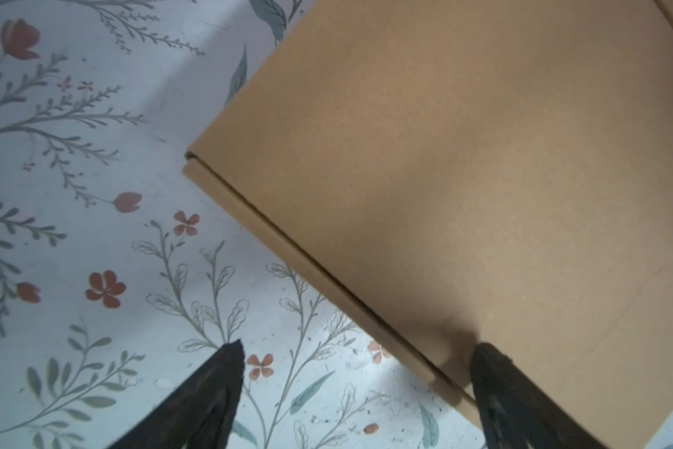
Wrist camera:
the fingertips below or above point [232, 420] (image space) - Above.
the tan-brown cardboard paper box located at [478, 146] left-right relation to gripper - Right.
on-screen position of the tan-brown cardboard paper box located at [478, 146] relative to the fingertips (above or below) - Above.
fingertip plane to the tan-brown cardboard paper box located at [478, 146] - 1.2 inches.
